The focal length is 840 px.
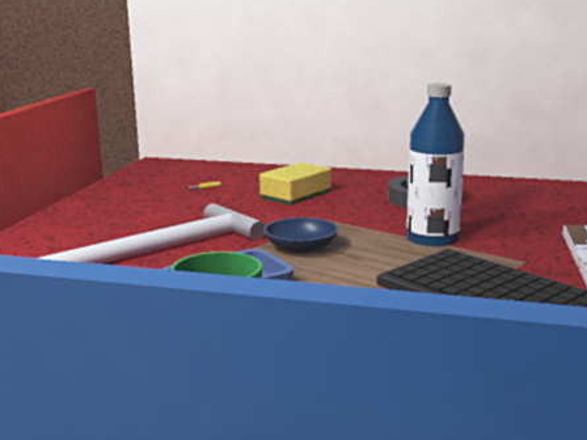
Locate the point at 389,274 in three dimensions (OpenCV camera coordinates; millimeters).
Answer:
(110, 62, 952)

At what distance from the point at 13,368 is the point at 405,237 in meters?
0.773

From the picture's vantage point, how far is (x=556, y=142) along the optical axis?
138.3 cm

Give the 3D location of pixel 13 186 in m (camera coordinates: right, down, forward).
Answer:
(-0.452, -0.053, 1.372)

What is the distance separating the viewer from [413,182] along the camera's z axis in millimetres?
1078

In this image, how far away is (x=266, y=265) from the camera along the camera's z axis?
3.261 feet

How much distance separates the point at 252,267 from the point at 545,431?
0.489m

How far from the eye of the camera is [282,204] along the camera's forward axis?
1.278 meters

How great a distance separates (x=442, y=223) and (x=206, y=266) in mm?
379

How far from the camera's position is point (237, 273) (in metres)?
0.819

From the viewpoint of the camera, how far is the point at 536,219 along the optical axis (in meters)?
1.191

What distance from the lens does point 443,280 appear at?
0.924 metres

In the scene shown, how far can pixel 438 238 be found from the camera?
42.56 inches

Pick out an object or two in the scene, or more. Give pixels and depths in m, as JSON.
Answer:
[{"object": "bottle", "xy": [435, 172], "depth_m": 1.055}, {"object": "hammer", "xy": [168, 237], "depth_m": 1.081}, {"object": "bowl", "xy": [300, 232], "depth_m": 1.120}]
